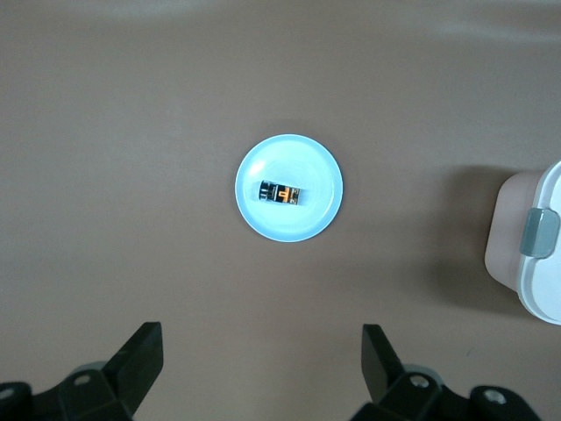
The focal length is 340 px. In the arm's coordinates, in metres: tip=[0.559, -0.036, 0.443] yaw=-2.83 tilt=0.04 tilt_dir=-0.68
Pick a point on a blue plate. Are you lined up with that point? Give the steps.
Blue plate: pixel (294, 228)
Where the gripper would land: (284, 236)
Gap right in the image ≈ 0.018 m
Gap up in the image ≈ 0.013 m
Image right, in the arm's axes = (cos(yaw), sin(yaw)) = (cos(-2.83), sin(-2.83)) = (-0.952, -0.307)
Image up, in the arm's axes = (-sin(yaw), cos(yaw)) = (0.307, -0.952)
Move = gap right · image right + gap up · image up = 0.018 · (-0.952, -0.307) + 0.013 · (0.307, -0.952) = (-0.013, -0.018) m
Goal = tip + move = (0.559, -0.036) + (-0.013, -0.018) = (0.546, -0.054) m
Length of the move = √((-0.013)² + (-0.018)²) = 0.022 m
Lined up (within 0.02 m)? 0.022 ≥ 0.02, so no
